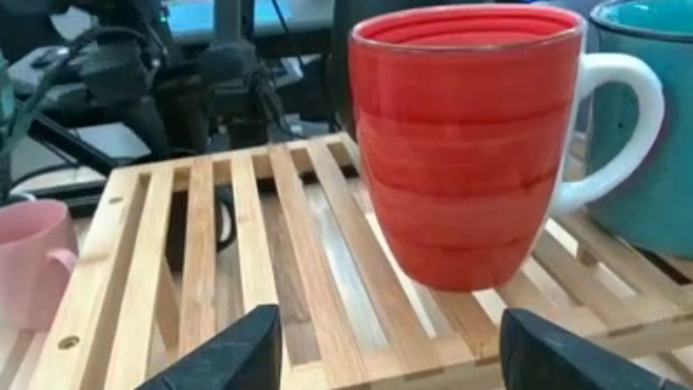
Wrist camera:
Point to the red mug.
[465, 145]
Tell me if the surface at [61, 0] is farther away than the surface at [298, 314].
Yes.
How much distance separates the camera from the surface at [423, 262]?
239 mm.
